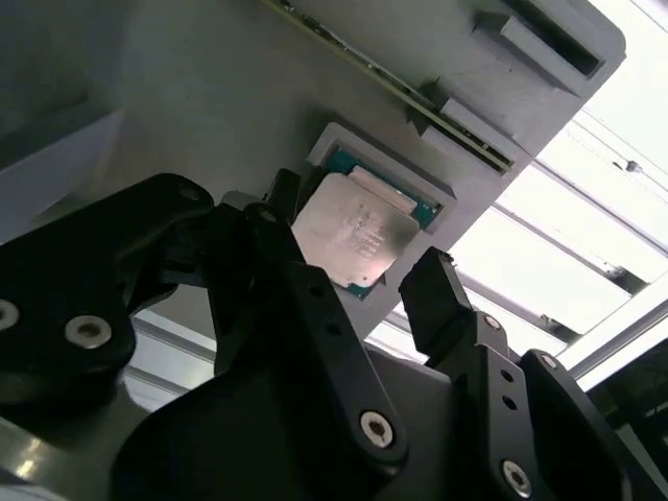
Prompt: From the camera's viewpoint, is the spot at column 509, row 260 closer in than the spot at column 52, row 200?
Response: no

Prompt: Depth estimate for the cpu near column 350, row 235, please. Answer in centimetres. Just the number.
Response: 16.3

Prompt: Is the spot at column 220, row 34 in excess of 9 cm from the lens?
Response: yes

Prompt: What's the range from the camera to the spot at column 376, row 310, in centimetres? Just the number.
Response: 20.2

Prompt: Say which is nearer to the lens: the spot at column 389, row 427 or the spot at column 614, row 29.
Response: spot at column 389, row 427

